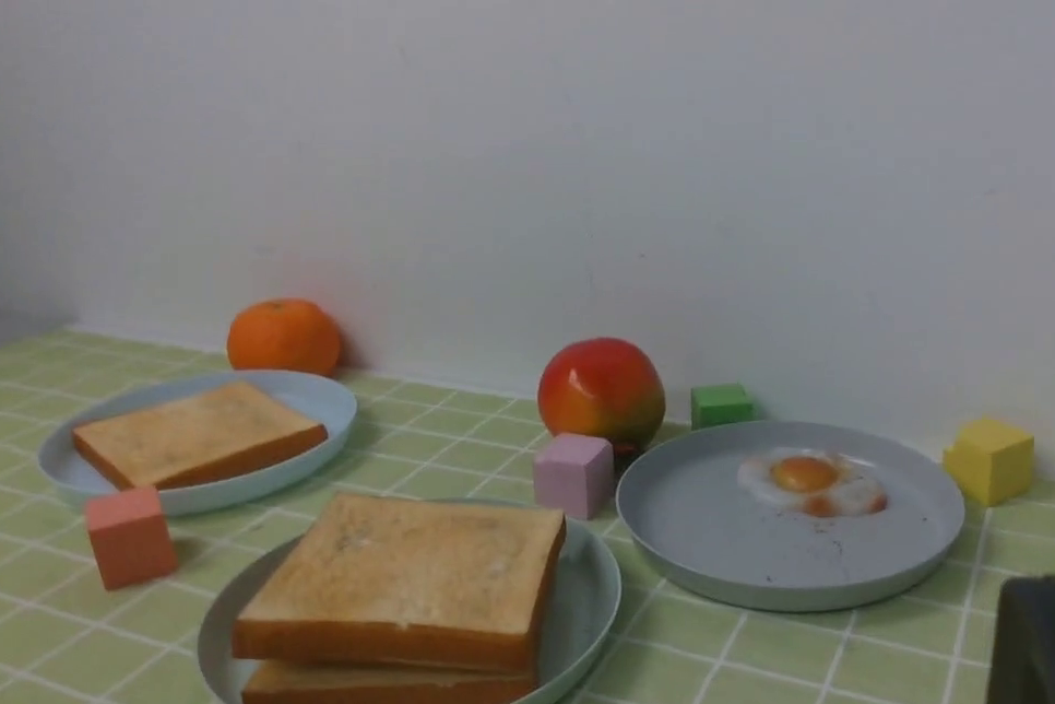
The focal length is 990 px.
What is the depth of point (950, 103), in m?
0.531
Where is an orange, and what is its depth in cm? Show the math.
Pixel: (283, 335)
Endpoints: (282, 369), (287, 299)
Span in pixels = sqrt((287 - 282)^2 + (369 - 299)^2) = 70 px
Physical span ≈ 5.3 cm
Depth = focal length * physical span / span in pixels = 990 * 5.3 / 70 = 75.0 cm
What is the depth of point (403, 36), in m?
0.645
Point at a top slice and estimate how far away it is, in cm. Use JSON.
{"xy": [205, 438], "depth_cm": 60.8}
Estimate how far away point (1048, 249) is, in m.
0.541
